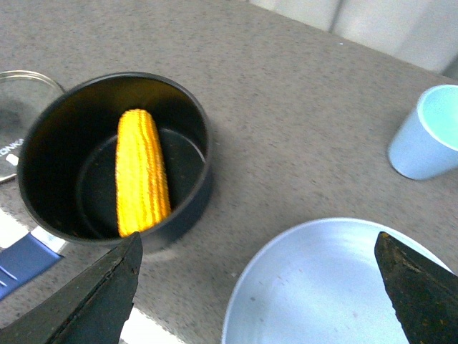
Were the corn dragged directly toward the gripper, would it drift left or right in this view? Right.
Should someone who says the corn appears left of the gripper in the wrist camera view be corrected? No.
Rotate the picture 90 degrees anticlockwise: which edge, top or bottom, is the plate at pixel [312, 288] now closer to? Top.
